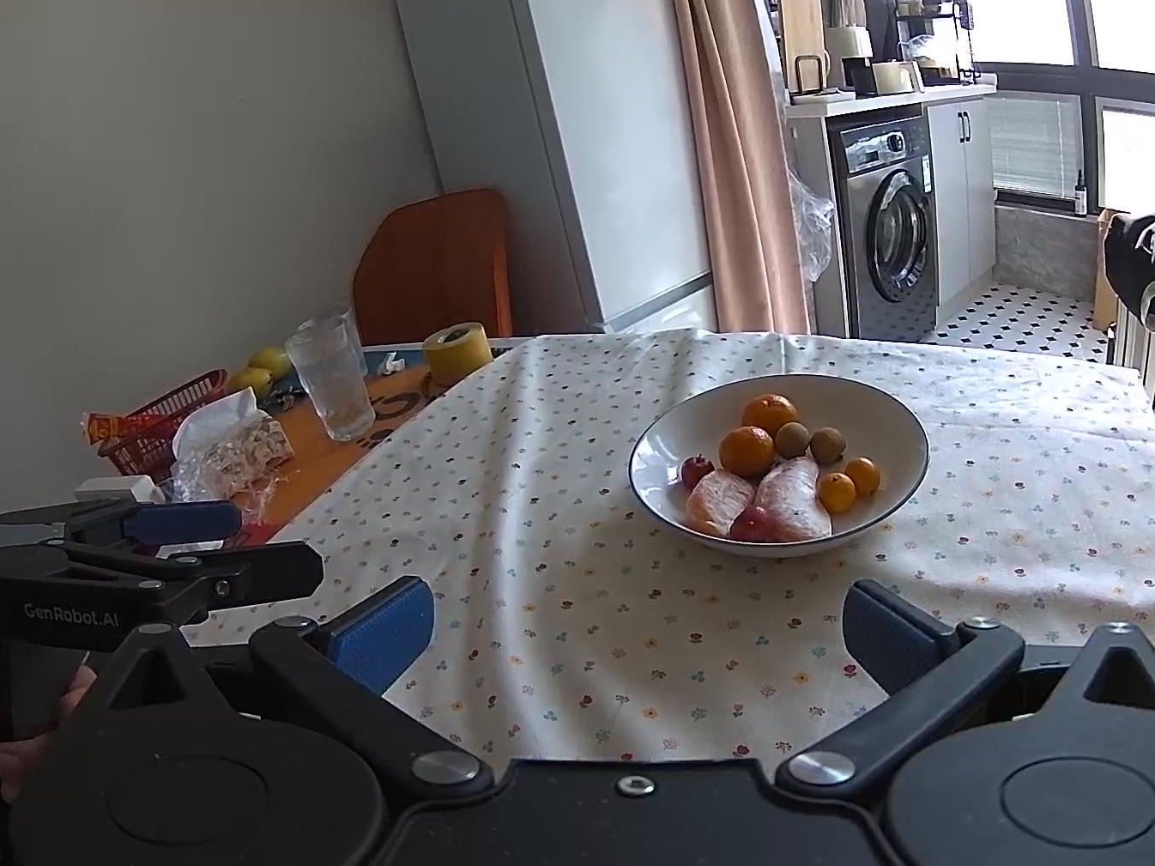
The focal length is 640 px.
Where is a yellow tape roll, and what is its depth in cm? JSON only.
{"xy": [461, 348], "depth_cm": 72.2}
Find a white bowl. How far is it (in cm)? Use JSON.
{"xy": [880, 430], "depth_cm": 43.6}
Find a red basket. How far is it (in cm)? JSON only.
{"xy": [146, 453], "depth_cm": 66.5}
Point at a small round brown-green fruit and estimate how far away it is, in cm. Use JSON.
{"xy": [789, 441], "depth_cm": 44.0}
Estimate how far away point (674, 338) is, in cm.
71.3
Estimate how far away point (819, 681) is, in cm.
29.8
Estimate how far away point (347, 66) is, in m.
1.213
